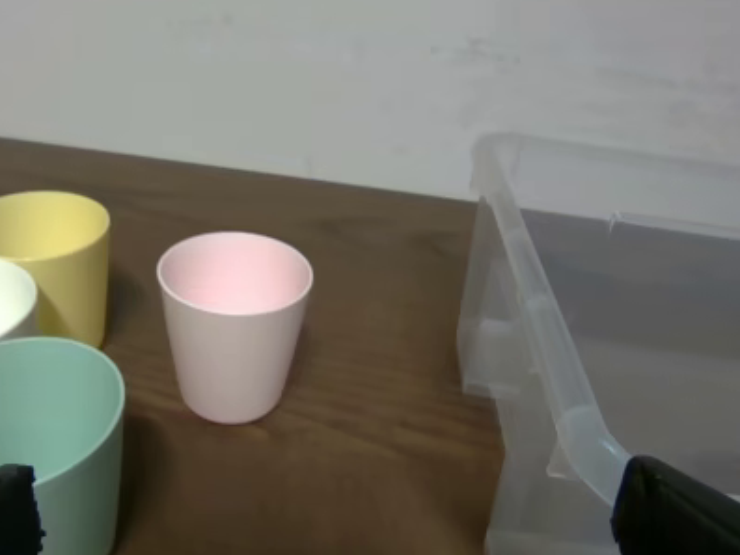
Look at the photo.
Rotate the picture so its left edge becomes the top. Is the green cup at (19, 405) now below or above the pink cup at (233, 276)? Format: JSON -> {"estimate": "above"}
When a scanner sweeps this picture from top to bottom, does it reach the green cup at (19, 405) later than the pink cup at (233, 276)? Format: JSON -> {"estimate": "yes"}
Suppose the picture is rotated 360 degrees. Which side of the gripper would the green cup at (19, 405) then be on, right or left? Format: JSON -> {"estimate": "left"}
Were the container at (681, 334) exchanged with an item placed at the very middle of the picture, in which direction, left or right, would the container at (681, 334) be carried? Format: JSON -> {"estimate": "left"}
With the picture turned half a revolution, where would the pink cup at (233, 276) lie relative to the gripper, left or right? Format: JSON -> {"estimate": "right"}
